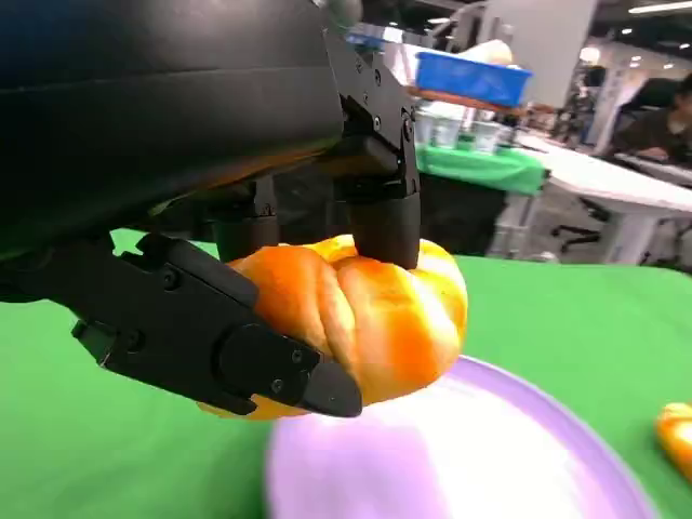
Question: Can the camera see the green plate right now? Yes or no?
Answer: no

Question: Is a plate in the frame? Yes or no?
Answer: yes

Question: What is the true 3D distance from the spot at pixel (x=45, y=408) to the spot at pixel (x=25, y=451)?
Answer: about 3.1 cm

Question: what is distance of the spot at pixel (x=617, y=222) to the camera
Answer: about 105.9 cm

